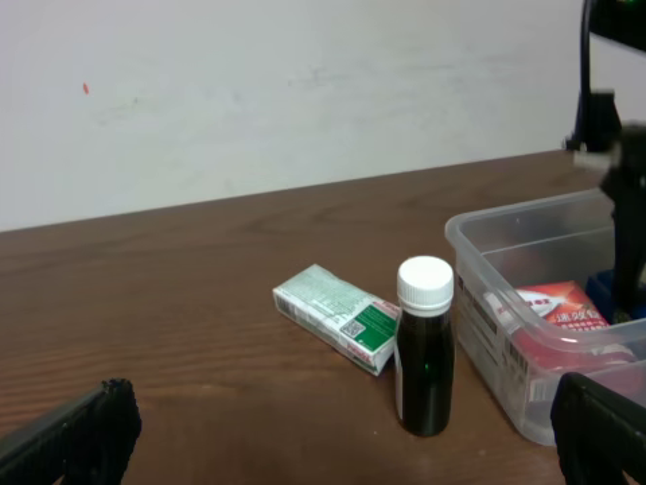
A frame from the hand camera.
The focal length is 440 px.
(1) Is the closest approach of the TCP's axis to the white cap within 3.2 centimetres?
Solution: no
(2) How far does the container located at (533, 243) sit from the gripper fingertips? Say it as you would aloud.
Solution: twenty-eight centimetres
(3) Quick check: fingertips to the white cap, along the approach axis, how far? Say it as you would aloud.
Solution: thirteen centimetres
